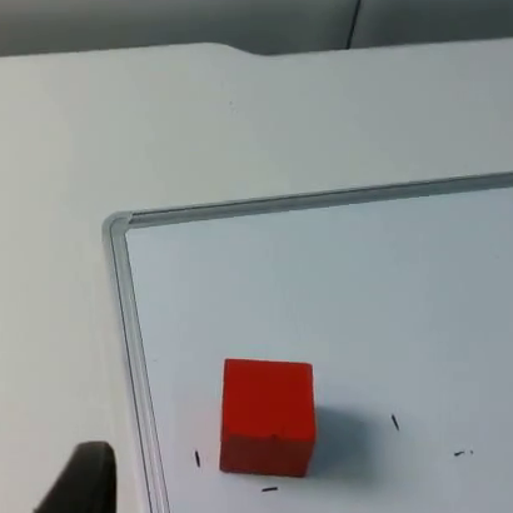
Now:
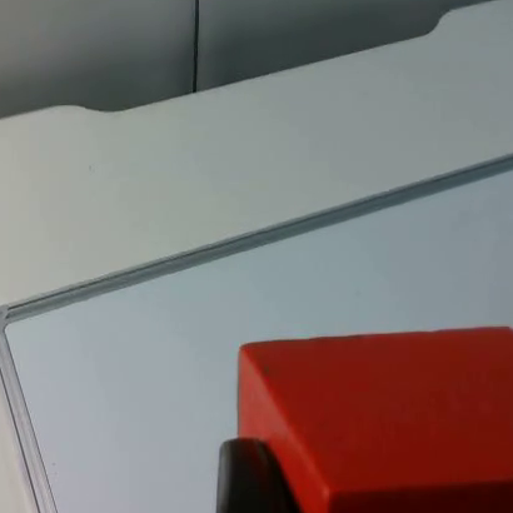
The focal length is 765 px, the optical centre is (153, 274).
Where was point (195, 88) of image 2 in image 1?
[346, 49]
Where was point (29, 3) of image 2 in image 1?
out of view
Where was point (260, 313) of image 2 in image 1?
[382, 263]
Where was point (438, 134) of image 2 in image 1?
out of view
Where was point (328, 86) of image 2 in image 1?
[488, 63]
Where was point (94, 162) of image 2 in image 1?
[236, 97]
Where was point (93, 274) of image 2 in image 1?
[218, 199]
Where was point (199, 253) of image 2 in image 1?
[328, 197]
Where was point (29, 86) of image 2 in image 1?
[183, 19]
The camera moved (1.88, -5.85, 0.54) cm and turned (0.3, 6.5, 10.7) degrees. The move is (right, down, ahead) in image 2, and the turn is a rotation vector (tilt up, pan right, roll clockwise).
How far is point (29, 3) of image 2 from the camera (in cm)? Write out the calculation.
Same point in image 1: out of view, so can't triangulate
Depth by eye ≈ 69.7 cm
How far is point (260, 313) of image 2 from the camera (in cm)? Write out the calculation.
Same point in image 1: (382, 263)
Lens distortion: small
Corrected for the turn = (382, 263) rotated by (-0.3, -6.5, -10.7) degrees = (285, 234)
Shift in y = 234 − 313 = -79 px
Pixels from centre = 234 − 274 = -40 px
Depth = (focal length × move down − pixels from centre × move ahead) / shift = (765 × (-5.85) − (-40) × 0.54) / (-79) = (-4475.25 − (-21.6)) / (-79) = -4453.65 / (-79) = 56.4 cm
